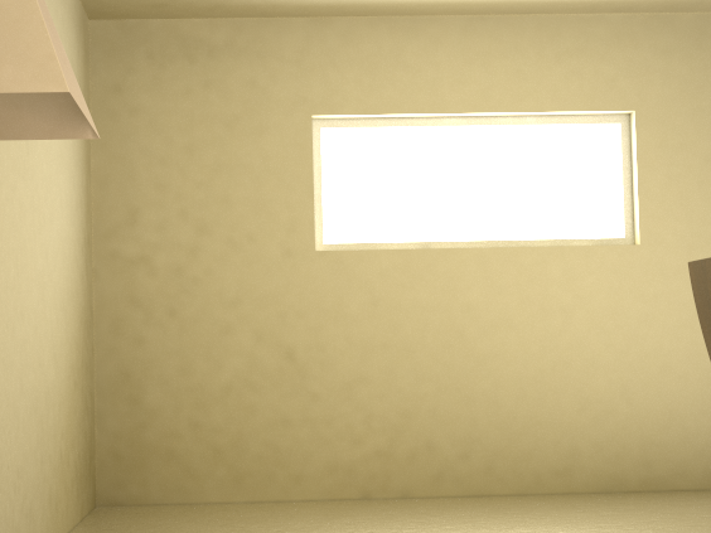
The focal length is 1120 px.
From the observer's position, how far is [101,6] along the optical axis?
6652 mm

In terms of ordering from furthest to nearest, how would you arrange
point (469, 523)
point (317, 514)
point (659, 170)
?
point (659, 170) → point (317, 514) → point (469, 523)

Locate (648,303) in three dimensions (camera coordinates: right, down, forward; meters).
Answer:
(1.82, 0.23, 7.08)

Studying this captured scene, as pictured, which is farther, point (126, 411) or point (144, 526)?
point (126, 411)

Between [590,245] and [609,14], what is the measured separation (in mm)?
1453

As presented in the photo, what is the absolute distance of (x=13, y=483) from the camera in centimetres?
428

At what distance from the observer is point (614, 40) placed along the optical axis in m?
7.20

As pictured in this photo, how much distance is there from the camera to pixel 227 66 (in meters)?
6.95

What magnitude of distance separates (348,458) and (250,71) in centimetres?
247

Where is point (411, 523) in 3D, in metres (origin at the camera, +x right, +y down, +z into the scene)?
(0.29, 1.34, 5.79)

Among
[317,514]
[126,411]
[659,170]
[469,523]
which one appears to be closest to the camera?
[469,523]

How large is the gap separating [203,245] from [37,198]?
1.94 meters

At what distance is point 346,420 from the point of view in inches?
269

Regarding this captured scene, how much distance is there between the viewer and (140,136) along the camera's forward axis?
686cm

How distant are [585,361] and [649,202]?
1.07 m

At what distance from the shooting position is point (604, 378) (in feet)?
23.0

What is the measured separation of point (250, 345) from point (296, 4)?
2.08 metres

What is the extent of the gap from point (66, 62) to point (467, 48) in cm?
475

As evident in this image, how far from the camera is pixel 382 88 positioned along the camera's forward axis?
7.03 meters

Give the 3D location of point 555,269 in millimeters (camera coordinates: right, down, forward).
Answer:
(1235, 19, 7040)

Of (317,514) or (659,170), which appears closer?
(317,514)

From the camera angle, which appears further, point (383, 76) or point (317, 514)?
point (383, 76)

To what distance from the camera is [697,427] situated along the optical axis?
23.1 ft
